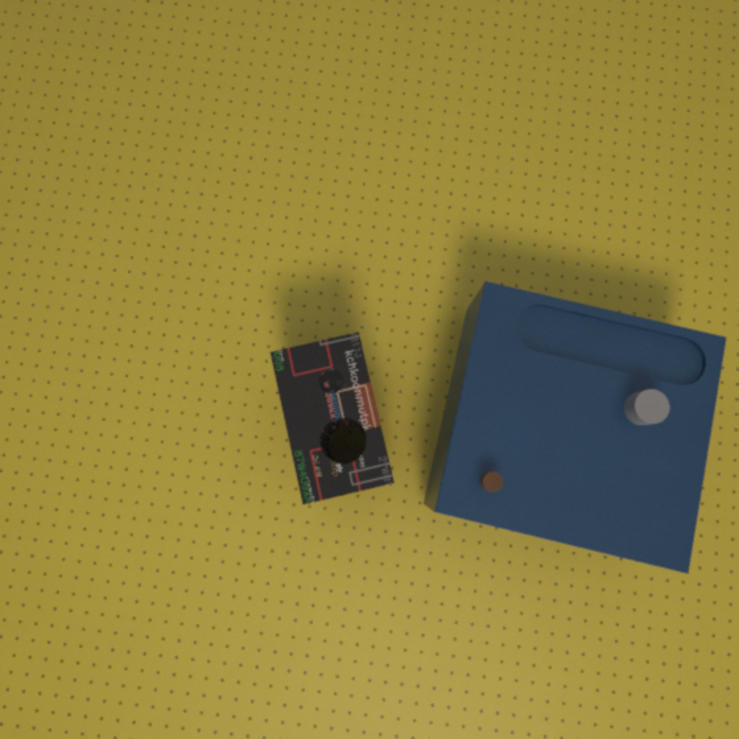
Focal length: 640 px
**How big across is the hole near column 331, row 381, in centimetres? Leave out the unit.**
1.3

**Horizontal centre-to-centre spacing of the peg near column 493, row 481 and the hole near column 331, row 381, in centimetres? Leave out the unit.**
9.5

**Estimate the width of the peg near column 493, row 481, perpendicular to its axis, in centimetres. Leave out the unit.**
1.0

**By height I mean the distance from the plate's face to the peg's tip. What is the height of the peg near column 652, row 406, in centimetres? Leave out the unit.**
1.4

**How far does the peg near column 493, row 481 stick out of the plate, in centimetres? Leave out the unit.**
1.1

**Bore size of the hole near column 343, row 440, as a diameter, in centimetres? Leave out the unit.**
2.4

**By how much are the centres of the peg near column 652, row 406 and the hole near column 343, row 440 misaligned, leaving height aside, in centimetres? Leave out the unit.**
15.6

